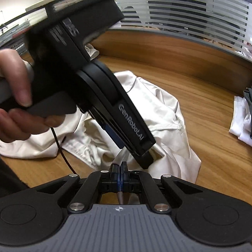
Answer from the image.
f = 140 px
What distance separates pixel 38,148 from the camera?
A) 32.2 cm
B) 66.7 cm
A
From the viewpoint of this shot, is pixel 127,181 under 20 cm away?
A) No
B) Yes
B
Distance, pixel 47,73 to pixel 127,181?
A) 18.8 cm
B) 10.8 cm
B
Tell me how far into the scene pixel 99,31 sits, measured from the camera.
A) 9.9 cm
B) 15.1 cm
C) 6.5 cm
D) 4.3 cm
A
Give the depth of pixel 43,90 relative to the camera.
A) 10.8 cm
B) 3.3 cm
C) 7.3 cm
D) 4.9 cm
A
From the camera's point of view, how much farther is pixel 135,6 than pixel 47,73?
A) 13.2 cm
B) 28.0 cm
B
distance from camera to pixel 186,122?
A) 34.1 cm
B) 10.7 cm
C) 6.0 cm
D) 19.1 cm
A
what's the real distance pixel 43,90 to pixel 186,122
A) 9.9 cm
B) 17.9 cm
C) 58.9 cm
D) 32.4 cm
D
